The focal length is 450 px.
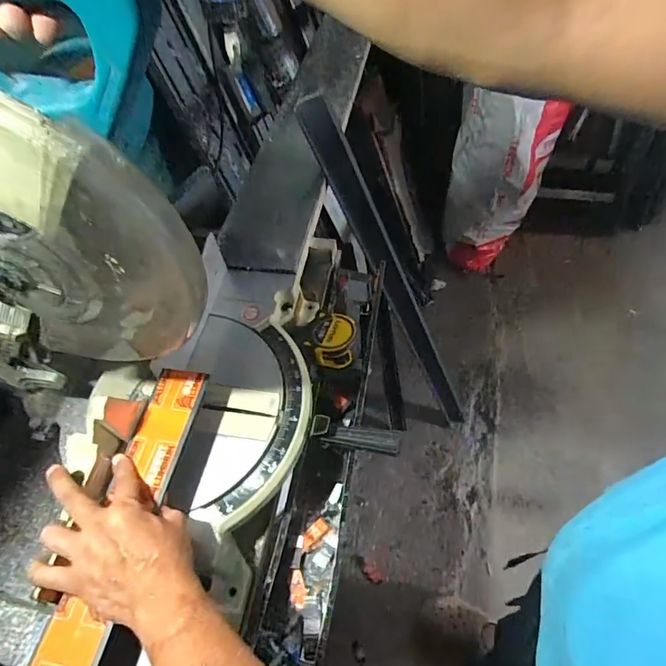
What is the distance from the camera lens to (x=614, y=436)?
4.847 ft

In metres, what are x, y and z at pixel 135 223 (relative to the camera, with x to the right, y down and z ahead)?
(-0.125, -0.069, 0.286)

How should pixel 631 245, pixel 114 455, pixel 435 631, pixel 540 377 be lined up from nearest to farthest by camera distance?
pixel 114 455, pixel 435 631, pixel 540 377, pixel 631 245

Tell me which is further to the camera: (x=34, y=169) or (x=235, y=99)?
(x=235, y=99)

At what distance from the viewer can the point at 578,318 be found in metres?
1.724

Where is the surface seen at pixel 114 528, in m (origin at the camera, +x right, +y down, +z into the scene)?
(-0.187, 0.168, 0.379)

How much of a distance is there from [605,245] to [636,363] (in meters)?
0.513

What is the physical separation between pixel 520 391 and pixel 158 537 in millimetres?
1377

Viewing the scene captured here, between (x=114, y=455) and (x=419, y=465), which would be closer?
(x=114, y=455)

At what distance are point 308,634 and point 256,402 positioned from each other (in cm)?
26.6

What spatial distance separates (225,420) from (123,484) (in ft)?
0.462

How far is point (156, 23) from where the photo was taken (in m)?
0.962

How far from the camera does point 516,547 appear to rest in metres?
1.242

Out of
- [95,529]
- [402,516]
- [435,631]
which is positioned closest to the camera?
[95,529]

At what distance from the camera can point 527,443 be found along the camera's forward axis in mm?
1436

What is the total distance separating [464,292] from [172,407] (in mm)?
1452

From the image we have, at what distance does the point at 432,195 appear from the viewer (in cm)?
158.1

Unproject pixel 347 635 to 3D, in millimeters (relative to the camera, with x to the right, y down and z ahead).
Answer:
(36, 776, 1130)

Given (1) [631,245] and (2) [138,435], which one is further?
(1) [631,245]

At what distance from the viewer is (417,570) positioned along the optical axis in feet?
4.020

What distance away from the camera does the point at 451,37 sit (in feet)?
0.670

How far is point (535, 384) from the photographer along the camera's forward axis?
155.2cm

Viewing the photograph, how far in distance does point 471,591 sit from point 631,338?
1.106 m
